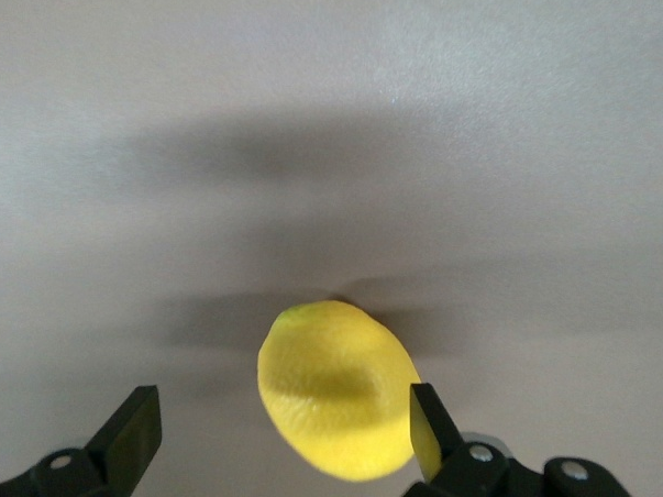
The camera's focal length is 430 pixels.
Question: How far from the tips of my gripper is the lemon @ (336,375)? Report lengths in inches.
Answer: 0.8

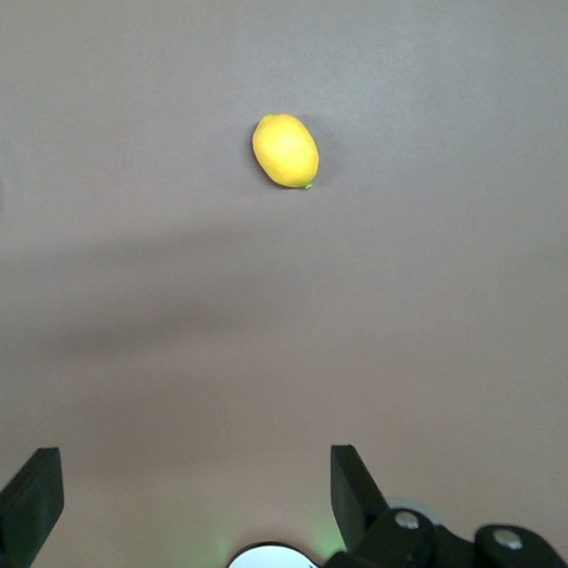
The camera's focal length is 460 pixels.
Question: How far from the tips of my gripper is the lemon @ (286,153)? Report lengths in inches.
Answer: 15.4

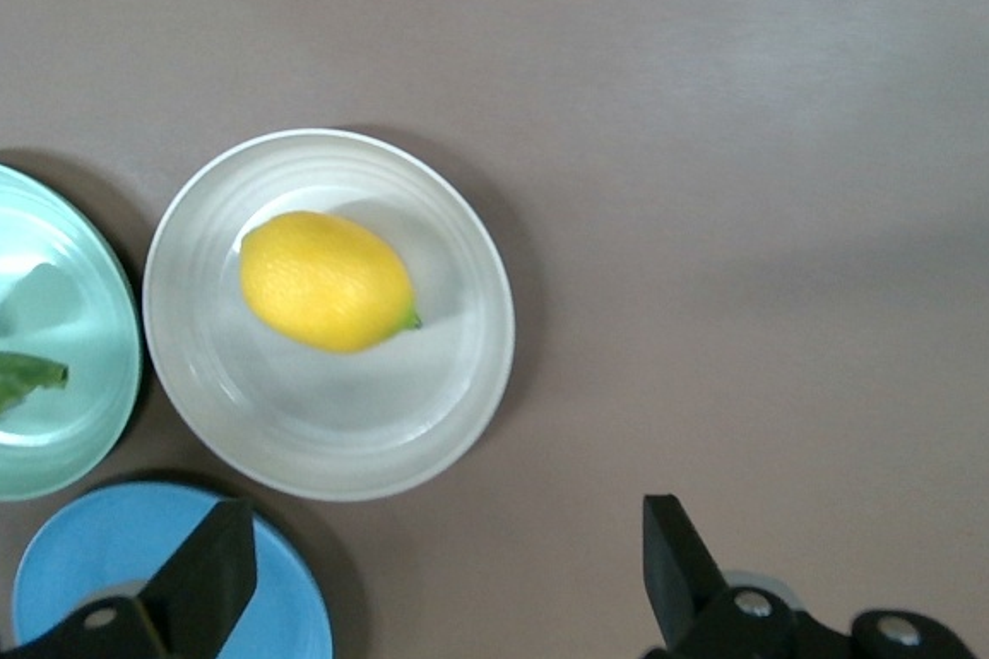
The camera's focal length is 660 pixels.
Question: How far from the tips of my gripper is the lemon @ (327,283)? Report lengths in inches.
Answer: 6.3

